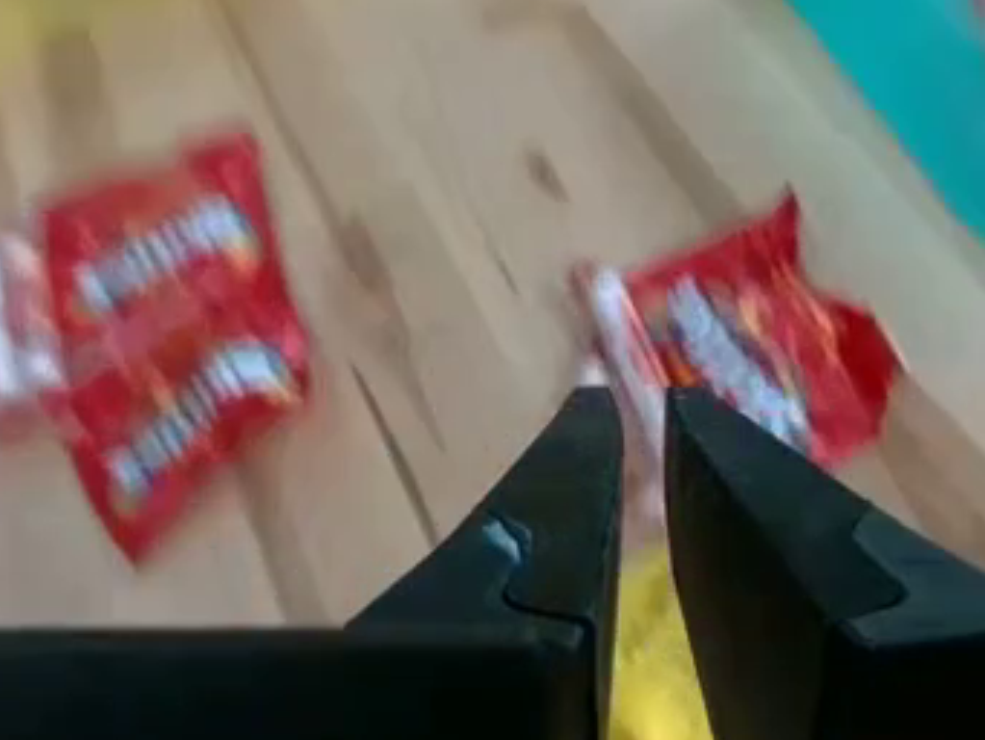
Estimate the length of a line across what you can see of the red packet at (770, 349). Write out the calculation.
Actual size ≈ 7.5 cm
Opposite edges: (703, 247), (841, 457)
Size in pixels = √((841 - 703)² + (457 - 247)²) = 251 px
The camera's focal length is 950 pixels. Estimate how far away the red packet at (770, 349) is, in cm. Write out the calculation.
Distance from the camera = focal length · actual size / size in pixels = 950 · 7.5 / 251 = 28.4 cm
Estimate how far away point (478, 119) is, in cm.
33.3
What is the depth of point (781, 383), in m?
0.254
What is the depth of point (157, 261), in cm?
31.2
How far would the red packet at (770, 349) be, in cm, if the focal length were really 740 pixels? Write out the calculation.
Distance from the camera = focal length · actual size / size in pixels = 740 · 7.5 / 251 = 22.1 cm
